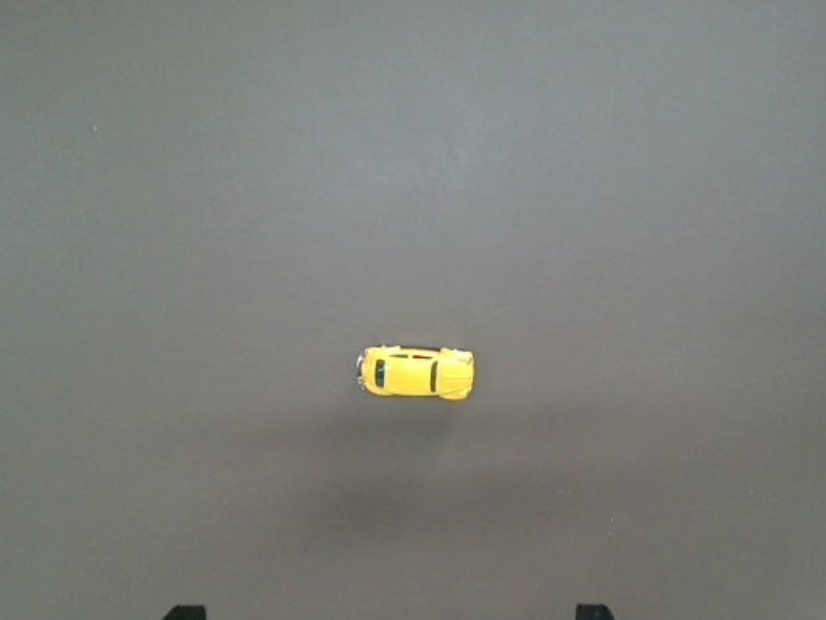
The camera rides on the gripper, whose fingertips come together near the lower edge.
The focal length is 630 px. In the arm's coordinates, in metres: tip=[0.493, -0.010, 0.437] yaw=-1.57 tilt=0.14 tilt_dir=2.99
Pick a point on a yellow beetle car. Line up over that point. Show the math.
Yellow beetle car: at (392, 370)
Where the gripper would land: (431, 337)
Error right in the image: about -0.035 m
Error up in the image: about -0.024 m
Image right, in the arm's axes = (cos(yaw), sin(yaw)) = (cos(-1.57), sin(-1.57)) = (0.001, -1.000)
Image up, in the arm's axes = (-sin(yaw), cos(yaw)) = (1.000, 0.001)
Move = error right * image right + error up * image up = -0.035 * (0.001, -1.000) + (-0.024) * (1.000, 0.001) = (-0.024, 0.035) m
Target = tip + move = (0.493, -0.010) + (-0.024, 0.035) = (0.469, 0.025) m
Distance to move = sqrt((-0.024)^2 + 0.035^2) = 0.042 m
Lined up already (within 0.02 m)? 0.042 >= 0.02, so no
